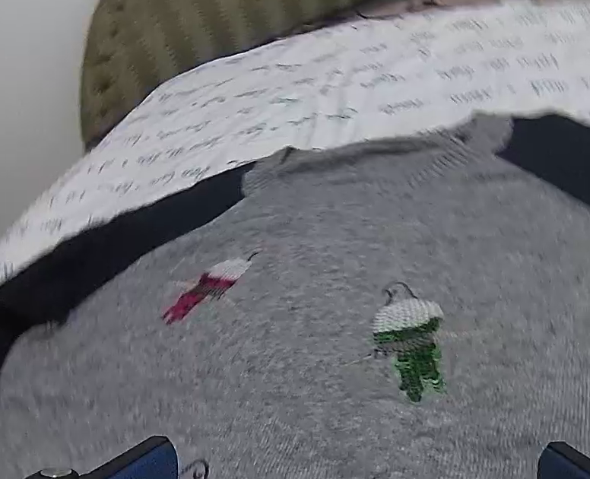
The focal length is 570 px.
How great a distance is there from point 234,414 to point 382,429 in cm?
7.9

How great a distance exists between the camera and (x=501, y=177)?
0.33 meters

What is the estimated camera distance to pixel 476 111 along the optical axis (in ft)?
1.38

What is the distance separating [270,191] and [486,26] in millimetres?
360

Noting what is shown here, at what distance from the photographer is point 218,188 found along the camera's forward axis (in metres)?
0.47

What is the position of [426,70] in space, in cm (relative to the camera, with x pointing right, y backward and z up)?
(12.7, -53.7, 17.1)

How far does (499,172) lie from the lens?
0.34 meters

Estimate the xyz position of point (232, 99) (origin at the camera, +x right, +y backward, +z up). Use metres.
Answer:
(-0.080, -0.691, 0.175)

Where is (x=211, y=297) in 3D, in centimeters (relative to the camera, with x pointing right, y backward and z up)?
(-5.2, -34.5, -3.5)

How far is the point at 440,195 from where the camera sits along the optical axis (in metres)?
0.34

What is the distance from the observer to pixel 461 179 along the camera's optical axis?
1.140 ft

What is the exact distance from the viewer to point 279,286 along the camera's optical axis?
328 millimetres

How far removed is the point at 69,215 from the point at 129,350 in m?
0.29

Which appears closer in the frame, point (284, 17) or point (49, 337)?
point (49, 337)

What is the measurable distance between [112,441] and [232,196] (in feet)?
0.73

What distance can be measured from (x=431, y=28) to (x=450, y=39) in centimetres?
6.1

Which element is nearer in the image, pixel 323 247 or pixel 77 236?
pixel 323 247

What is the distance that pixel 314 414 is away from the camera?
0.786 ft

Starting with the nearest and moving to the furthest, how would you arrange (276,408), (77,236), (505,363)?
1. (505,363)
2. (276,408)
3. (77,236)

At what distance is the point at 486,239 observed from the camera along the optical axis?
0.954 feet

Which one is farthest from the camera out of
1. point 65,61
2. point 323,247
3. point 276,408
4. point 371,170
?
point 65,61

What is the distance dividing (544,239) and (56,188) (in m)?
0.59

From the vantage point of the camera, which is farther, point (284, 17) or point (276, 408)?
point (284, 17)
